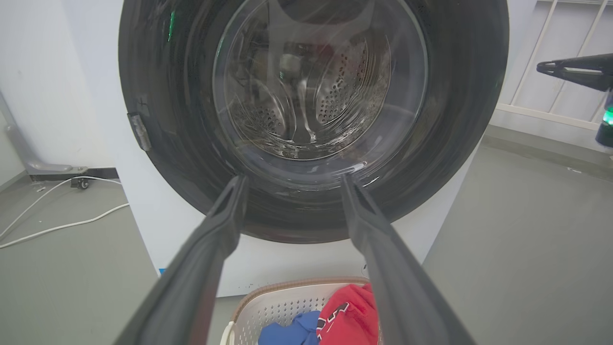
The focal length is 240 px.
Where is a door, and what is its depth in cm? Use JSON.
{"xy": [293, 178], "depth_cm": 40.9}
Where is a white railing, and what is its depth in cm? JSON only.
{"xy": [540, 115], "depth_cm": 136.1}
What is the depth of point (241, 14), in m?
0.28
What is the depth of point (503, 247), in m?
0.73
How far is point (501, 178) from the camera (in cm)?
110.0
